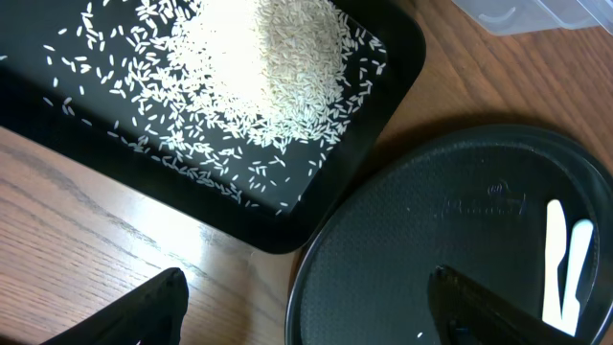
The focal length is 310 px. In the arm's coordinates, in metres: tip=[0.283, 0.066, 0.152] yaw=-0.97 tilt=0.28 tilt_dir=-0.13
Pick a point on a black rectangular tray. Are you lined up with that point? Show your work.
Black rectangular tray: at (278, 234)
Going straight down, the gripper lands at: (269, 166)
Error right in the image ≈ 0.005 m
Error up in the image ≈ -0.052 m
Image right, in the arm's axes = (cos(yaw), sin(yaw)) = (cos(-0.97), sin(-0.97)) = (0.565, -0.825)
Image up, in the arm's axes = (-sin(yaw), cos(yaw)) = (0.825, 0.565)
Move = error right × image right + error up × image up = 0.005 × (0.565, -0.825) + (-0.052) × (0.825, 0.565) = (-0.040, -0.034) m
Goal = tip + move = (0.283, 0.066) + (-0.040, -0.034) = (0.243, 0.032) m
Length of the move = √((-0.040)² + (-0.034)²) = 0.052 m
Lined up (within 0.02 m)? 0.052 ≥ 0.02, so no
